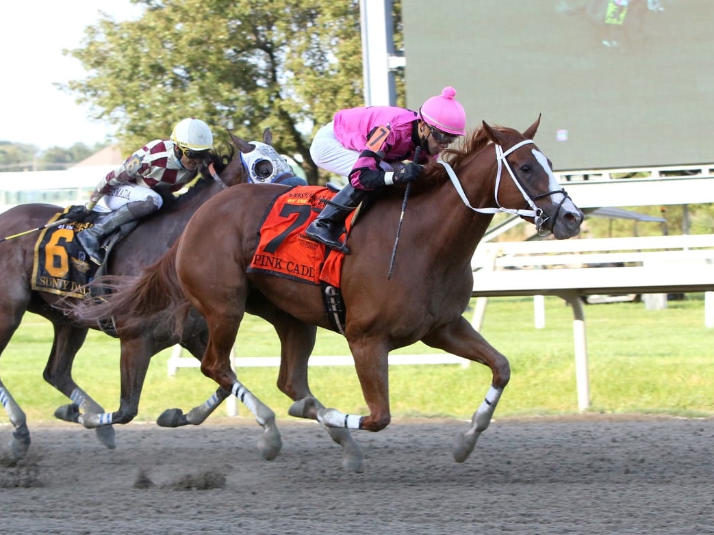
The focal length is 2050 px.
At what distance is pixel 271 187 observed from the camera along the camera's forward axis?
1093 cm

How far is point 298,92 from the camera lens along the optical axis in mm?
32618

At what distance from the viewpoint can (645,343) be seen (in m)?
22.0

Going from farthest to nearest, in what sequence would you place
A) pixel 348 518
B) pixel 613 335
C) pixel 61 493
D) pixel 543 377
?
1. pixel 613 335
2. pixel 543 377
3. pixel 61 493
4. pixel 348 518

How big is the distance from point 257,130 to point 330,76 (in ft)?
8.59

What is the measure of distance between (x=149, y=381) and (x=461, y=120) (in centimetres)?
908

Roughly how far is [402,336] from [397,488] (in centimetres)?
79

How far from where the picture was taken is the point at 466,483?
1007 cm

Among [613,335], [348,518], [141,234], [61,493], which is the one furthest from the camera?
[613,335]

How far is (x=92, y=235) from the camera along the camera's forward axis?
12228 millimetres

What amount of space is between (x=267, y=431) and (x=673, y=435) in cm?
294

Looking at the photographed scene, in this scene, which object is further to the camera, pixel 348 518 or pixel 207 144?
pixel 207 144

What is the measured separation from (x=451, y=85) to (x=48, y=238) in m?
4.69

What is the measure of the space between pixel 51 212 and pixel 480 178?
451 cm

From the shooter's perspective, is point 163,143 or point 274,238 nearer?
point 274,238

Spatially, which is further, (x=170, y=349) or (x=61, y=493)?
(x=170, y=349)

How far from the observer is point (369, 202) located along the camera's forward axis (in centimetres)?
1003

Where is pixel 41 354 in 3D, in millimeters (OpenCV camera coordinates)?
(-3502, 968, 22688)

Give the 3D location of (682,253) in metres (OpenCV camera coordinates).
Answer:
(2.60, -0.11, 16.37)

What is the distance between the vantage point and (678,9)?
16.0m

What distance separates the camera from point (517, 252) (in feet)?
54.3

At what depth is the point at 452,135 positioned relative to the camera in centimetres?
983

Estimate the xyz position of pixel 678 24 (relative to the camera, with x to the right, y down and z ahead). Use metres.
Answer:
(2.50, -1.89, 15.96)
